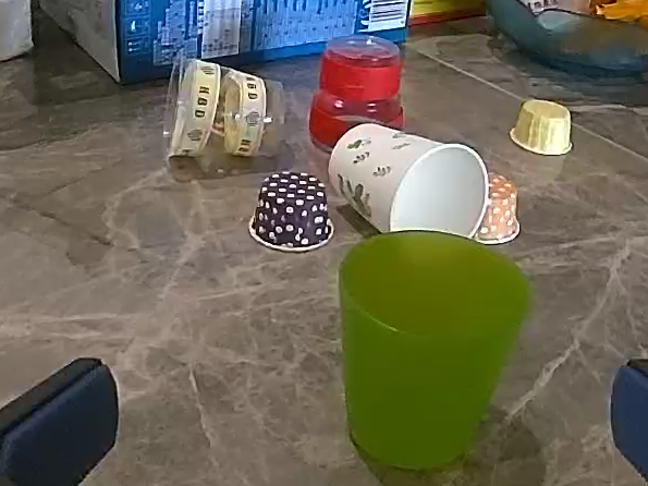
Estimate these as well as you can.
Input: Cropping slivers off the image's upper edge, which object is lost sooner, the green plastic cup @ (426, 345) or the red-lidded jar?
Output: The red-lidded jar.
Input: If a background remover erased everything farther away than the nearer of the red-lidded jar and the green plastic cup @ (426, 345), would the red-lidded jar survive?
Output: No.
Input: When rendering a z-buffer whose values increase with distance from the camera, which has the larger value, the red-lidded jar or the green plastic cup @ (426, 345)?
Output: The red-lidded jar.
